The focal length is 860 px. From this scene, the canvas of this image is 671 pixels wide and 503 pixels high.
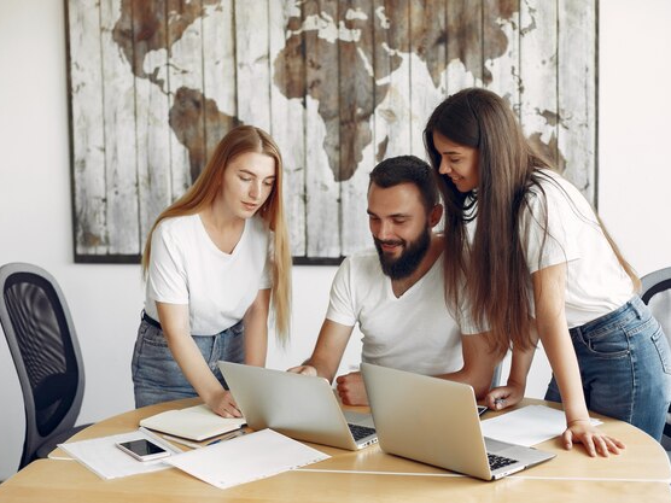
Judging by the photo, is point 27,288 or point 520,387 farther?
point 27,288

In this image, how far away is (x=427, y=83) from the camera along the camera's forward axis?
10.3 ft

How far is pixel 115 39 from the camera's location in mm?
3346

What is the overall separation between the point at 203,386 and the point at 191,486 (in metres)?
0.57

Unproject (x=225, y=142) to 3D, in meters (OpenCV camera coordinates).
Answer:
(-0.30, -0.29, 2.34)

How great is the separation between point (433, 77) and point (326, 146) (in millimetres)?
467

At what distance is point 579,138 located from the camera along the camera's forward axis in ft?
10.0

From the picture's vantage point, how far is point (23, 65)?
3.46 meters

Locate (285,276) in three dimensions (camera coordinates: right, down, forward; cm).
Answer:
(-14, 7, 245)

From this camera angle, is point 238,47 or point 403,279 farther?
point 238,47

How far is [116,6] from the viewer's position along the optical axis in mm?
3331

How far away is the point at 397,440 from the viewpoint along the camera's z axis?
1686mm

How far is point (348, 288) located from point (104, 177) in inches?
59.0

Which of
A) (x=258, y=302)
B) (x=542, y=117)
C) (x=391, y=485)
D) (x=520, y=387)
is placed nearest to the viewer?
(x=391, y=485)

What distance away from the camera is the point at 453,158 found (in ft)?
6.50

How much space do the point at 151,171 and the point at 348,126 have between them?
31.4 inches

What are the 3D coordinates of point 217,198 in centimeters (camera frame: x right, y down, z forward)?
(-32, -15, 238)

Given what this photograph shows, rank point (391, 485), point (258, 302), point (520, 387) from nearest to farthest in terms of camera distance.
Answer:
1. point (391, 485)
2. point (520, 387)
3. point (258, 302)

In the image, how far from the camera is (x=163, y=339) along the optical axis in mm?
2445

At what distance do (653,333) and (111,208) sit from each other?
2180mm

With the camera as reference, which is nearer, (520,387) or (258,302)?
(520,387)

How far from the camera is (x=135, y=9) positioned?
331 centimetres

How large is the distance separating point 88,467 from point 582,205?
119 cm
